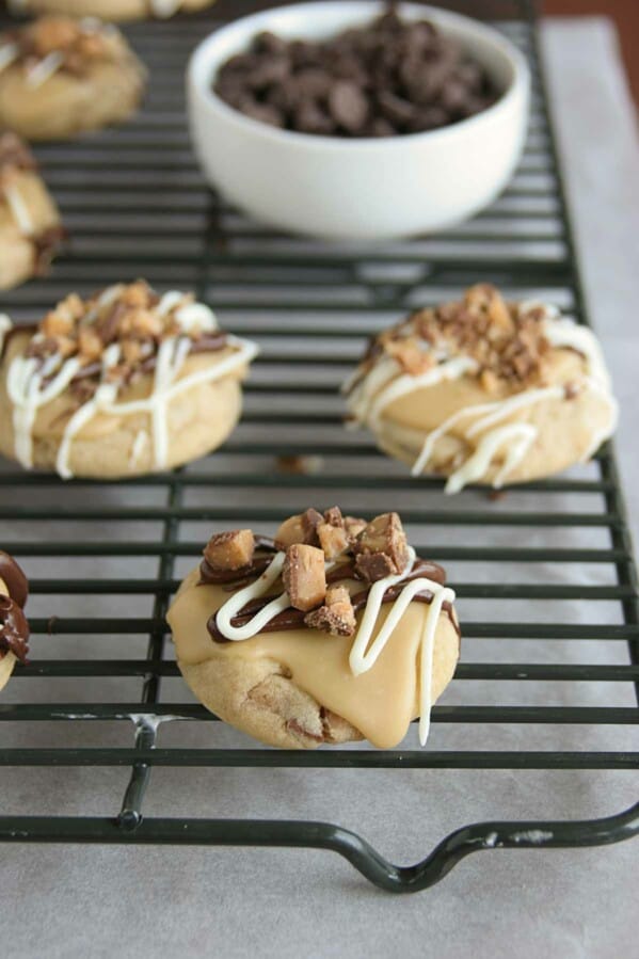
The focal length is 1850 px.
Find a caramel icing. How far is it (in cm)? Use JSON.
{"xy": [330, 661], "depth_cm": 39.6}
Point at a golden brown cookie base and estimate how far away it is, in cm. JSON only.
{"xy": [296, 683], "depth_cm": 39.9}
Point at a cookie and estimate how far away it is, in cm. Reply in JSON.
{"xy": [317, 630], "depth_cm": 40.0}
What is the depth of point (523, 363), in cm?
47.6
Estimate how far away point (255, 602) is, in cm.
40.6
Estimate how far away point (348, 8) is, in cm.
58.9
